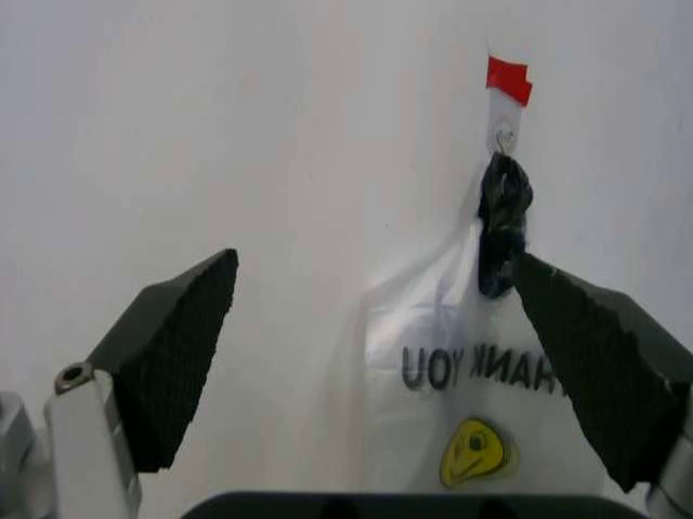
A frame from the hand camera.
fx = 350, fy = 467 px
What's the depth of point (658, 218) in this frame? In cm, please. 47.5 cm
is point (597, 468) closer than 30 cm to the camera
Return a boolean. false
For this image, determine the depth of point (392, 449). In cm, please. 35.1 cm
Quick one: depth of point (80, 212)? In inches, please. 12.2 in
